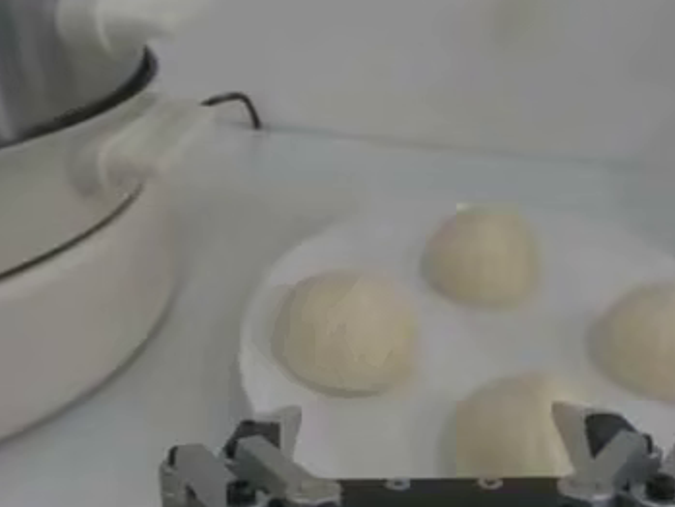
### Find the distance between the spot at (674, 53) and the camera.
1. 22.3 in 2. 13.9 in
1

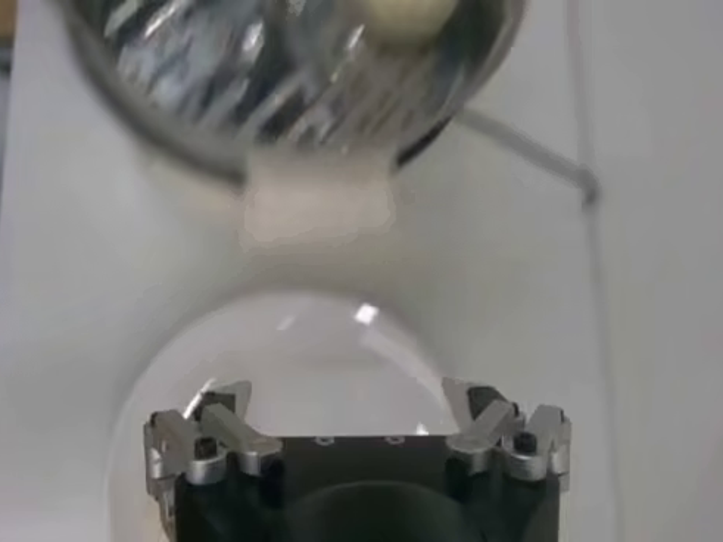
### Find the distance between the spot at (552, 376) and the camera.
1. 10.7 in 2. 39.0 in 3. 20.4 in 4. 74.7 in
3

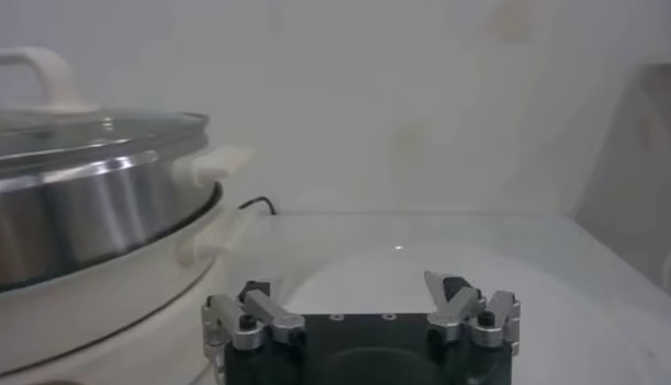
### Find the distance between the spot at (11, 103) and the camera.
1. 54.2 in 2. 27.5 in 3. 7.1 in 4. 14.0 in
2

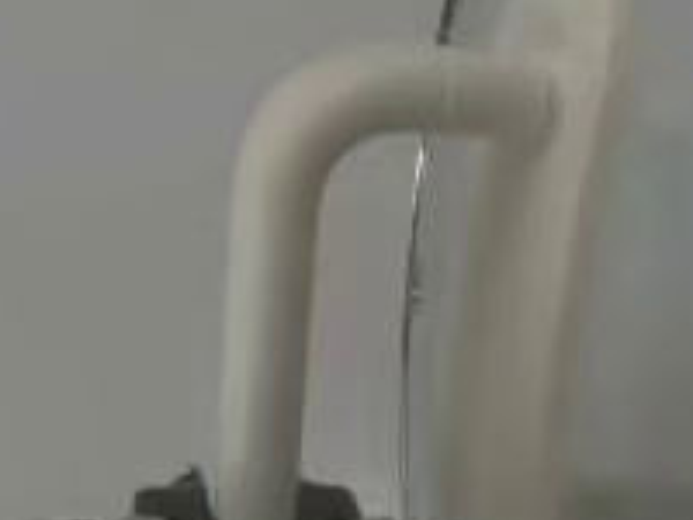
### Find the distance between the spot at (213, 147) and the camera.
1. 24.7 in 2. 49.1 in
1

